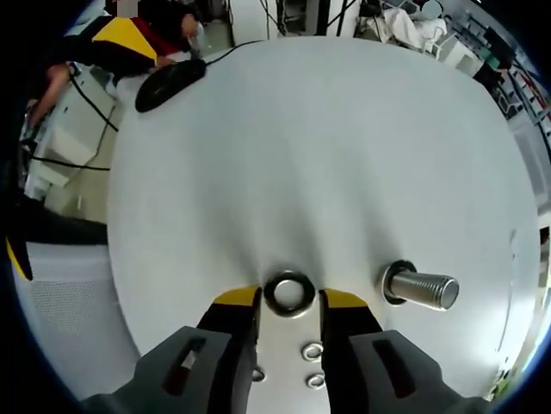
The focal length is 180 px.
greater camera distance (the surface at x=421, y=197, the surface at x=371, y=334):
surface at x=421, y=197
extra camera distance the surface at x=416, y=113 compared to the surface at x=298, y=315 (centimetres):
4.1
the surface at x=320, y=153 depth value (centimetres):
14.3
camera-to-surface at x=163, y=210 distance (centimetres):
13.6
